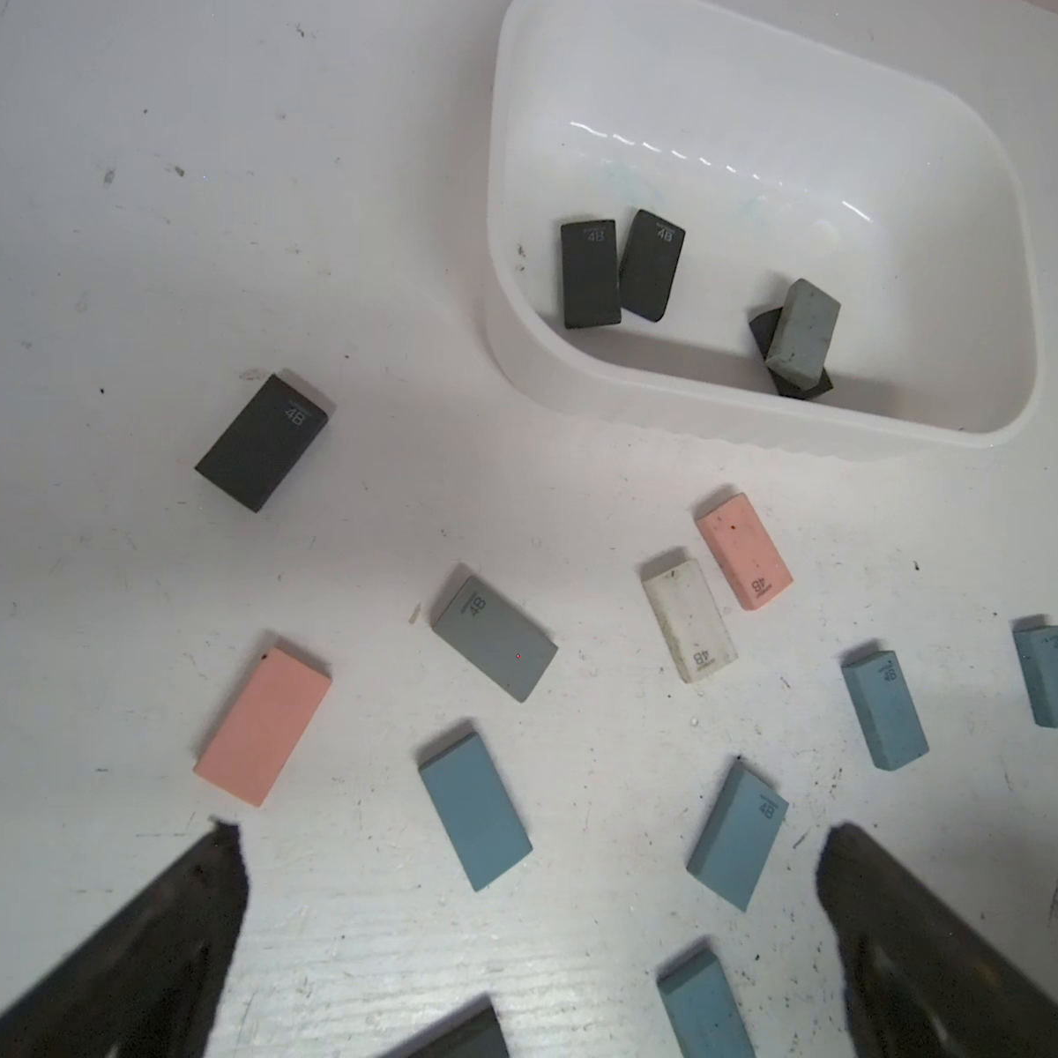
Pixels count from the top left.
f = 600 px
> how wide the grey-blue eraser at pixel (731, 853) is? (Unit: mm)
28
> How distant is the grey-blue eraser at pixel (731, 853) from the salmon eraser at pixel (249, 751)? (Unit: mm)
187
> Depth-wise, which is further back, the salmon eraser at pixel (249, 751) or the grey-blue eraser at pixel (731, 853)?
grey-blue eraser
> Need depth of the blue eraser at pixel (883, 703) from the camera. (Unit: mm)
269
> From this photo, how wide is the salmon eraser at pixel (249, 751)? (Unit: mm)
25
